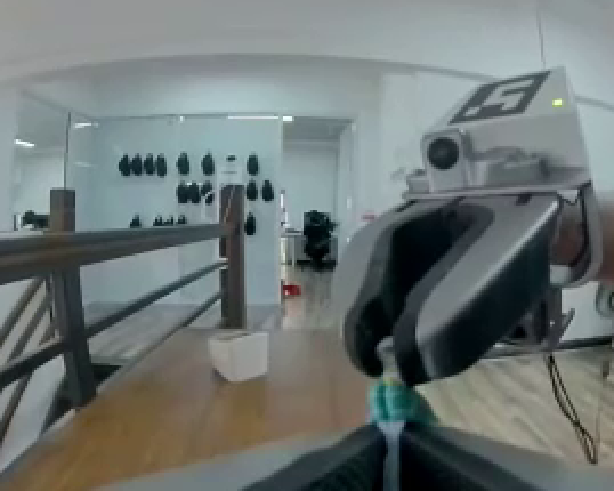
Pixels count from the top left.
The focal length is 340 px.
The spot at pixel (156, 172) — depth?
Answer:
13.9 ft
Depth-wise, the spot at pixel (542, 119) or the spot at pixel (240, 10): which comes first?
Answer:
The spot at pixel (542, 119)
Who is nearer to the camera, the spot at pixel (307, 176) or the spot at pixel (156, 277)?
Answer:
The spot at pixel (156, 277)
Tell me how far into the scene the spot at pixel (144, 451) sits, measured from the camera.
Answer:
1.5 ft
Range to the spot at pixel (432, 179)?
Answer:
0.6 ft
